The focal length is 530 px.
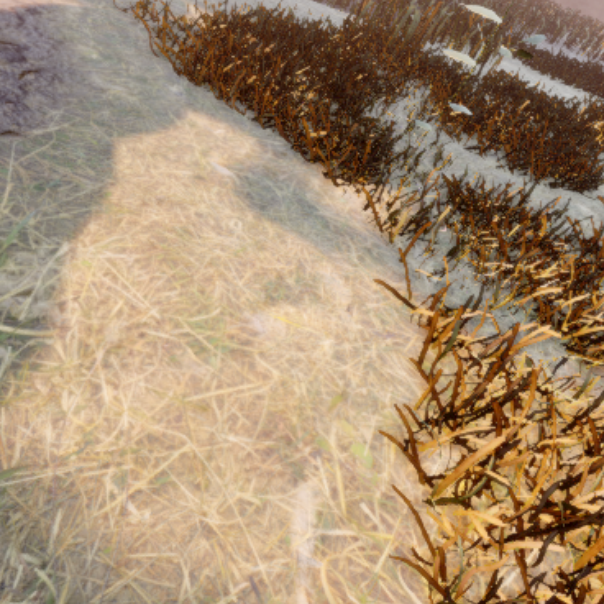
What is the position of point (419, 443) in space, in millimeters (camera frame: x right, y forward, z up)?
(594, 3092, -723)

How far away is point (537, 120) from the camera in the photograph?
380 inches

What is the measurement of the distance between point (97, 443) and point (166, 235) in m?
1.57

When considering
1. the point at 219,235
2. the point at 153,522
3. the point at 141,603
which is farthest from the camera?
the point at 219,235

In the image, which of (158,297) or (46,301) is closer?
(46,301)

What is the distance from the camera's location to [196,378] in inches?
107

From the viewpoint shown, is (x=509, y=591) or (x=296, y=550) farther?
(x=509, y=591)

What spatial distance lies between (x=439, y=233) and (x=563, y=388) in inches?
68.3

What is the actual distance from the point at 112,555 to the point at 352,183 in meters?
3.75

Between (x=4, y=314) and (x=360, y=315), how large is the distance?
7.42ft

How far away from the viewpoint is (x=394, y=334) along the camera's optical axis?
12.4 feet

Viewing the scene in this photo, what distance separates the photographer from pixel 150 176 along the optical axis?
3.84 metres

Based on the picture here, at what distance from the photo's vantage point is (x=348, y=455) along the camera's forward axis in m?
2.84

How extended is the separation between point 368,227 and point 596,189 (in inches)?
194

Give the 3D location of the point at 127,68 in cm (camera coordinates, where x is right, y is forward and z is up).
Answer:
(-184, 507, 248)

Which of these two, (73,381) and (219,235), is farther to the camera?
(219,235)

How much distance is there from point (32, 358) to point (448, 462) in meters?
2.16

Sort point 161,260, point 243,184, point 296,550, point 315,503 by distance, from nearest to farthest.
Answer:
point 296,550 → point 315,503 → point 161,260 → point 243,184

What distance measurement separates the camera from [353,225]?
4.68 m

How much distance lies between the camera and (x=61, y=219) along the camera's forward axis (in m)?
3.09

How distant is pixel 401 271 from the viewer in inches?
176

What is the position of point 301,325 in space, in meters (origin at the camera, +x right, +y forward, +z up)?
(-0.02, 3.39, -0.13)

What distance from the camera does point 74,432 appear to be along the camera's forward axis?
2235 mm
